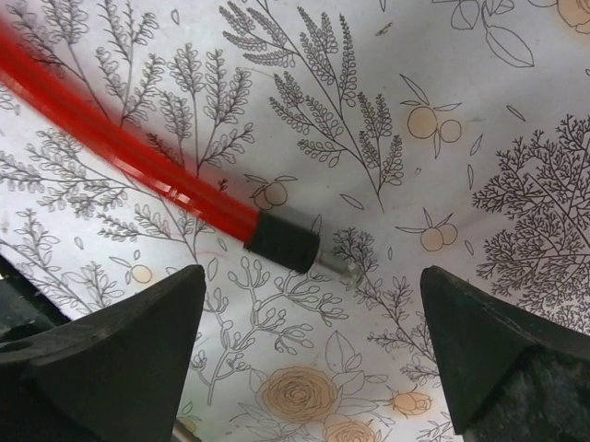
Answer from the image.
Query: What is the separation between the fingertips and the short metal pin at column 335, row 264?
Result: approx. 0.021 metres
